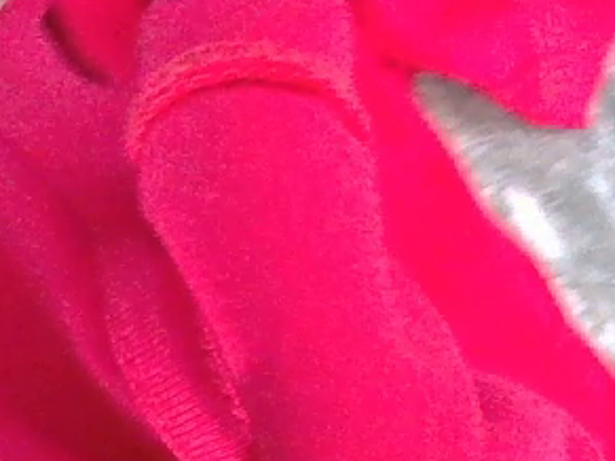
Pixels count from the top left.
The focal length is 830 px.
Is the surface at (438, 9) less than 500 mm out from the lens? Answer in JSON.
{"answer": true}

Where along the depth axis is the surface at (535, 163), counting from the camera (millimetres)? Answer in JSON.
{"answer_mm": 312}

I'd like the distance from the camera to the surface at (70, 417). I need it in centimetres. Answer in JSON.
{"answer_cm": 12.5}

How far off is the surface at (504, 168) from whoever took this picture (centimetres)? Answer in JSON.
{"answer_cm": 30.5}

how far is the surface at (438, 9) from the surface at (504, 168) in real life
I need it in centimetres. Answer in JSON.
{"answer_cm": 6.7}

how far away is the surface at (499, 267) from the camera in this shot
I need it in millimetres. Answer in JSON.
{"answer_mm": 277}

